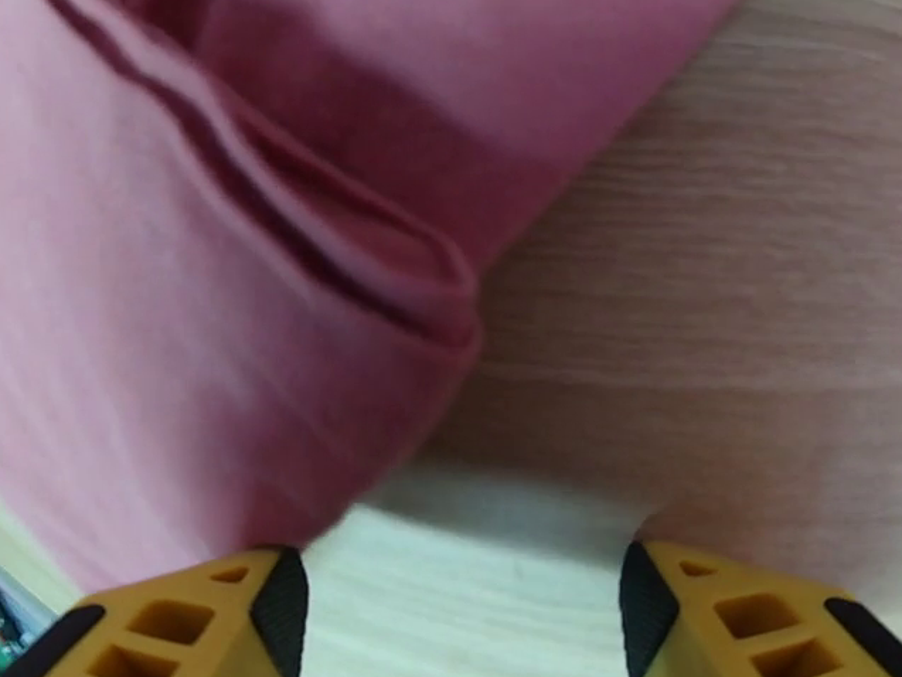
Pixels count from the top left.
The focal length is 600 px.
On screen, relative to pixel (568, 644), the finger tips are higher.
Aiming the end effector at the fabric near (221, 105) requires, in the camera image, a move up.
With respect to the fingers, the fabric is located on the left.
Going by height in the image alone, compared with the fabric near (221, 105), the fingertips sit lower.
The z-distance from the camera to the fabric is 7.8cm.
